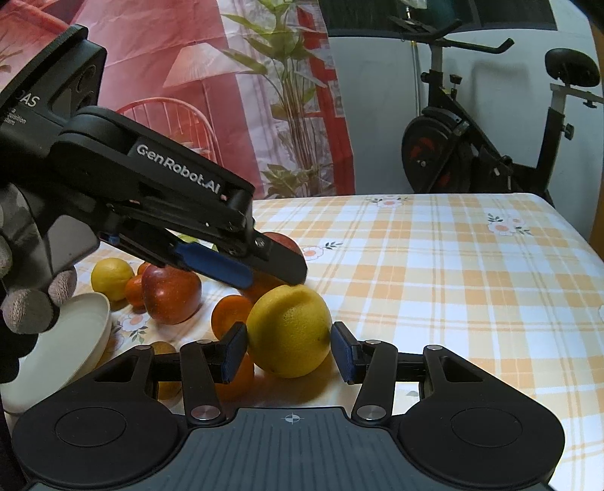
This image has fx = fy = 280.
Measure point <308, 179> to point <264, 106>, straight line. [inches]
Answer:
I get 12.0 inches.
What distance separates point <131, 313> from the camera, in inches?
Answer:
The depth is 11.4 inches.
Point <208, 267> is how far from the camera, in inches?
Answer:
Roughly 7.3 inches.
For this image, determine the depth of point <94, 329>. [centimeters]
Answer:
That's 26.3 centimeters.
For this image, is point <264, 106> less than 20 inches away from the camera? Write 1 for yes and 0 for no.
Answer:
0
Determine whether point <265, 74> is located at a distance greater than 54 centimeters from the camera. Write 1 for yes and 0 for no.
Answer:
1
